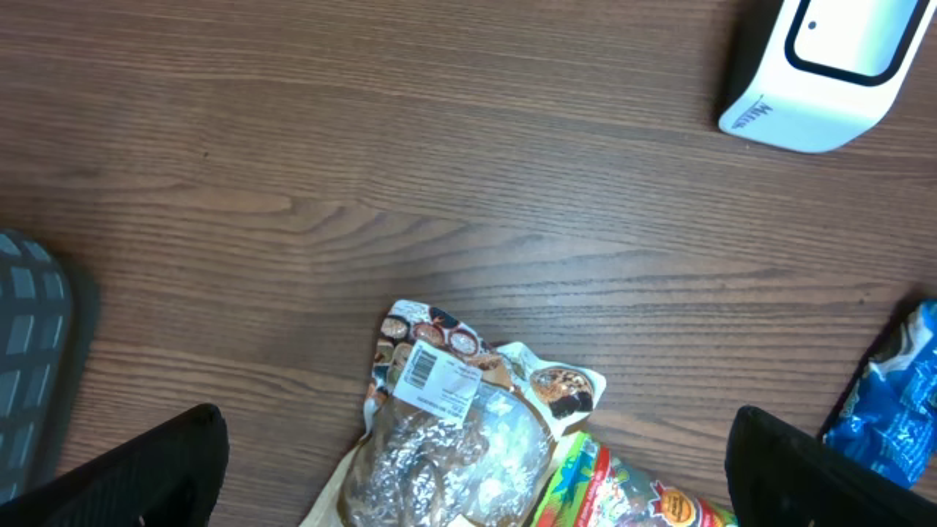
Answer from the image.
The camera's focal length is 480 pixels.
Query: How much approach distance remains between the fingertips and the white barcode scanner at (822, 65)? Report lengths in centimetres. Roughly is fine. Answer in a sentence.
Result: Measured along the approach axis, the fingertips are short of the white barcode scanner at (822, 65) by 25 cm.
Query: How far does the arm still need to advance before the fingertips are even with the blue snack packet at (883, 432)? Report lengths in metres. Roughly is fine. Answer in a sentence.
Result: Along where the gripper points, the separation between its tips and the blue snack packet at (883, 432) is 0.17 m.
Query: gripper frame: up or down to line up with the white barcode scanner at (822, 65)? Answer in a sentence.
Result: For pointing at the white barcode scanner at (822, 65), the required vertical shift in the tool frame is up.
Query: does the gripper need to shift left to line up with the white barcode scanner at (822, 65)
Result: nope
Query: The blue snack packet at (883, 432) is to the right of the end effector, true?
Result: yep
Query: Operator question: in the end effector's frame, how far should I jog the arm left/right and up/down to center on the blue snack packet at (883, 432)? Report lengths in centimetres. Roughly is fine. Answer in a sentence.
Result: The sideways and vertical offset from the gripper's axis to the blue snack packet at (883, 432) is 28 cm right and 17 cm down.
